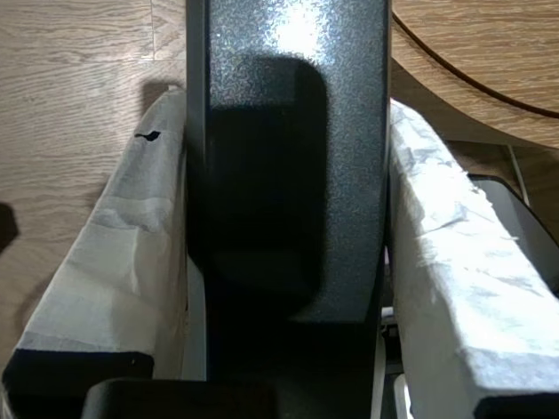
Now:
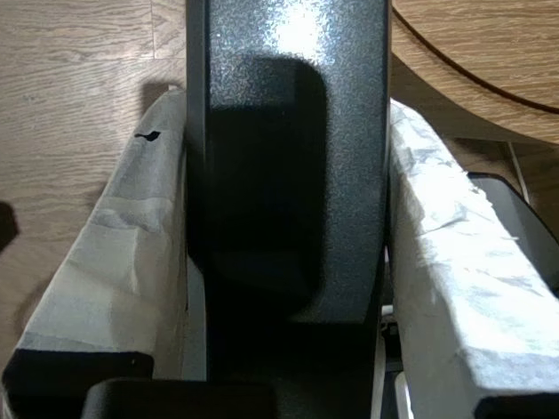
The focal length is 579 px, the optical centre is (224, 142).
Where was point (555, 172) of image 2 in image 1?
[554, 174]
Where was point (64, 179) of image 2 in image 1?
[64, 180]
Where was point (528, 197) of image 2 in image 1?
[527, 199]
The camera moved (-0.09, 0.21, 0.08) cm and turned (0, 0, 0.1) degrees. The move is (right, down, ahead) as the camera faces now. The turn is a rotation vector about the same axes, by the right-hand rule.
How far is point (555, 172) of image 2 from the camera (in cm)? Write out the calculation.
Match in image 1: (554, 174)
Lens distortion: small
Corrected for the turn = (554, 174) rotated by (0, 0, -0.1) degrees = (554, 173)
Parallax in x = 554 − 555 = -1 px, too small to triangulate
Estimated depth ≈ 102.2 cm
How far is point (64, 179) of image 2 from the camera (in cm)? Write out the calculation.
Match in image 1: (64, 180)
Lens distortion: small
Corrected for the turn = (64, 180) rotated by (0, 0, -0.1) degrees = (64, 180)
Parallax in y = 180 − 179 = 1 px, too small to triangulate
Estimated depth ≈ 86.3 cm
